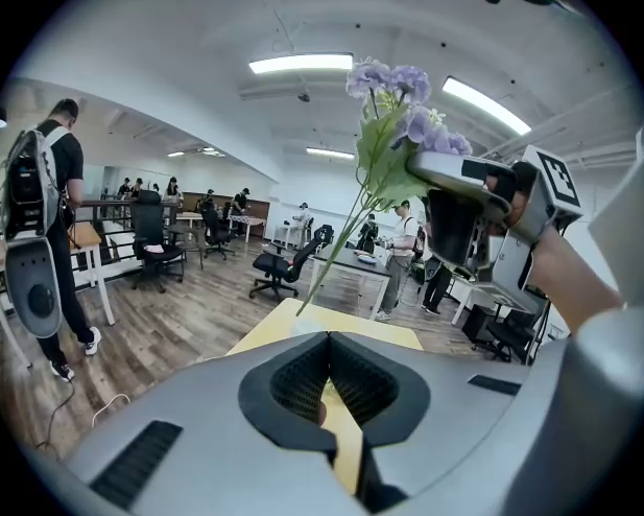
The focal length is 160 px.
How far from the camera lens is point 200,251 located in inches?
93.51

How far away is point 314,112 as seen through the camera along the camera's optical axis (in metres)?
2.904

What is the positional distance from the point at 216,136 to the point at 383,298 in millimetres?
4277

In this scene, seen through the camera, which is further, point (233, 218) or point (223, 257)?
point (233, 218)

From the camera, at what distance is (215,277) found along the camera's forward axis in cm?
229.9

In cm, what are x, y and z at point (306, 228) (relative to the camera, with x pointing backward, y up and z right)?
(-524.7, 100.4, -53.0)

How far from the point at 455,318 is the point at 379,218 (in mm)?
3911

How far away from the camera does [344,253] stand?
212.3 cm

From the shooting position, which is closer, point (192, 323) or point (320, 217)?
point (192, 323)

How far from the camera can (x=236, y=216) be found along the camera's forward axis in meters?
5.169

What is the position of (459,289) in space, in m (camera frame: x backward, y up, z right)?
(-3.195, -0.835, 3.494)

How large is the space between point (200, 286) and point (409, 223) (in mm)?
2995

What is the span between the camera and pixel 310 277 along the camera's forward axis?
3308 mm

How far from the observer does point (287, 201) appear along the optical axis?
5726 mm

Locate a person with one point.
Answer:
(68, 158)

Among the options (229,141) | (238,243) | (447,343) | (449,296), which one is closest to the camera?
(447,343)

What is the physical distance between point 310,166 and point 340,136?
1.859 metres

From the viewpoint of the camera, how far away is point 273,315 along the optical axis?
613 mm
